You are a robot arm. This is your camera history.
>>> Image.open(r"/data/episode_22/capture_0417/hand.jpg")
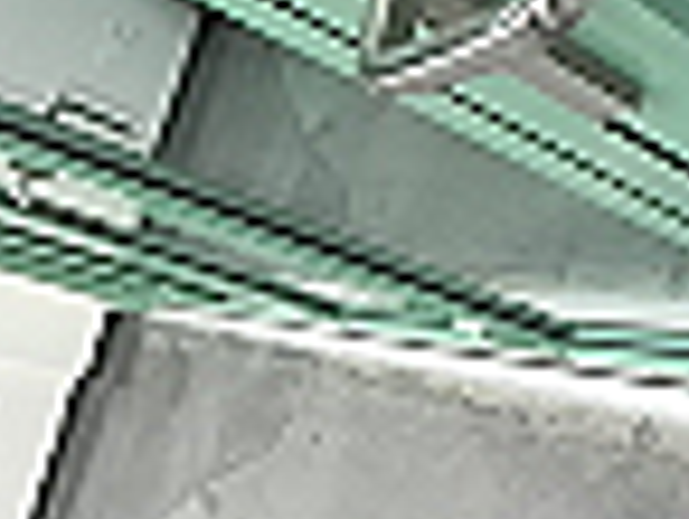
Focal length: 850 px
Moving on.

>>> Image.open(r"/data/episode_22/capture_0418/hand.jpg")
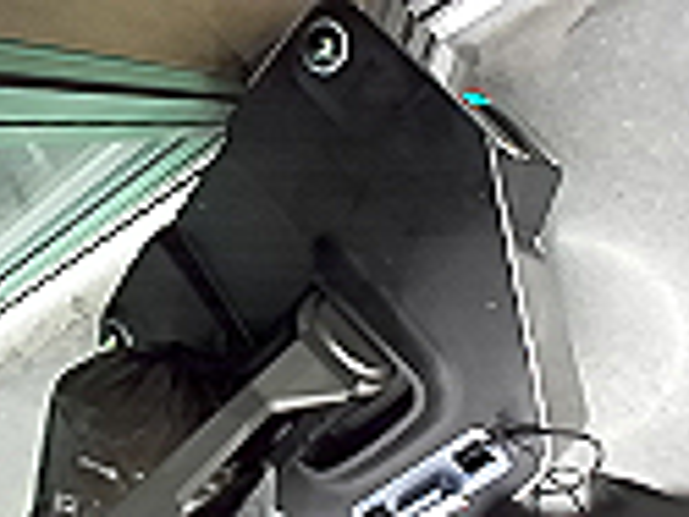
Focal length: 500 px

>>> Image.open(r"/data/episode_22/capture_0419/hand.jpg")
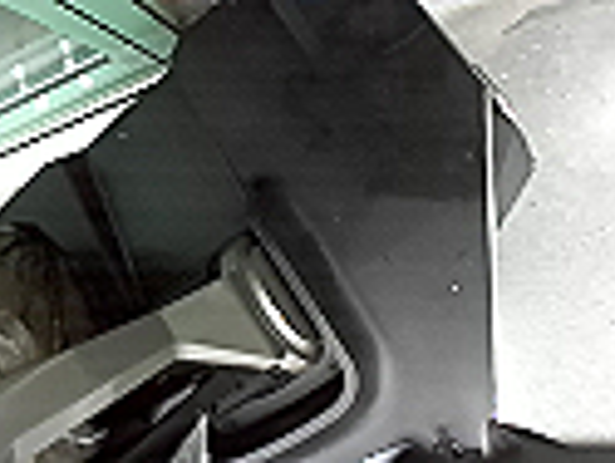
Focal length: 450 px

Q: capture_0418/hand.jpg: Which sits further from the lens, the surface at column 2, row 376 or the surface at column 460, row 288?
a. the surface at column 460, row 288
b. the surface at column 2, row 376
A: b
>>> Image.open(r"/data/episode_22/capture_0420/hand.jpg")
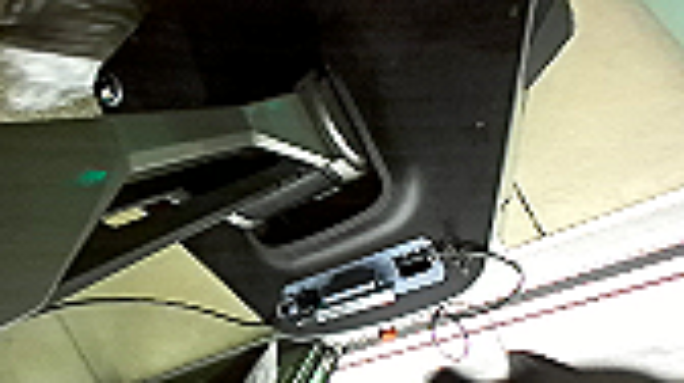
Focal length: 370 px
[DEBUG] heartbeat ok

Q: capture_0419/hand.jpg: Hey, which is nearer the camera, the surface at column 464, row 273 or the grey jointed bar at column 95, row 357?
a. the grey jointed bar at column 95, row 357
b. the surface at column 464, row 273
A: a
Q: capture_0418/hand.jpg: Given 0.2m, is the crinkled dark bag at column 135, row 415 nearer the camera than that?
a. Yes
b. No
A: b
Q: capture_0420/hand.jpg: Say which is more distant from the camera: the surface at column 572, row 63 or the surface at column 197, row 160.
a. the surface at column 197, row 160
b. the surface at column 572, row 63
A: b
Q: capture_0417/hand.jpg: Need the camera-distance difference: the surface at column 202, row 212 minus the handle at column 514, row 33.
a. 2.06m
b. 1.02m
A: b
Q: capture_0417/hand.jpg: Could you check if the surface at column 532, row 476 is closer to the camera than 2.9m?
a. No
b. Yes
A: b
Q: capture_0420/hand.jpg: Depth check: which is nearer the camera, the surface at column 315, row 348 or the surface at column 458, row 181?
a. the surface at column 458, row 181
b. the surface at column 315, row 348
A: a
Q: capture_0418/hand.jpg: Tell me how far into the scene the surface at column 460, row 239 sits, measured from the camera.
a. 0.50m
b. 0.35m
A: a
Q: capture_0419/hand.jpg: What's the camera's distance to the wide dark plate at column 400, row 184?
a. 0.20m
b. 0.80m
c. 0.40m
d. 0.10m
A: c
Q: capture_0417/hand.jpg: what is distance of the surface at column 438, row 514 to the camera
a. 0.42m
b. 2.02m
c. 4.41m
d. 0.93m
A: b
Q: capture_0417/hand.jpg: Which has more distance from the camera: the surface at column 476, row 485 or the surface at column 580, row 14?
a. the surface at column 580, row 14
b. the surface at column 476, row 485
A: b
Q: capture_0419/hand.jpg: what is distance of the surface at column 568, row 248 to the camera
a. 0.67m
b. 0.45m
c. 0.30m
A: a
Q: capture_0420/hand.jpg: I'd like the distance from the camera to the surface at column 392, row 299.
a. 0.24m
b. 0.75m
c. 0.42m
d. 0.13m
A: c
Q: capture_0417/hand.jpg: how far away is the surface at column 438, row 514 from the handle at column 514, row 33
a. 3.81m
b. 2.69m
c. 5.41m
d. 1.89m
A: d
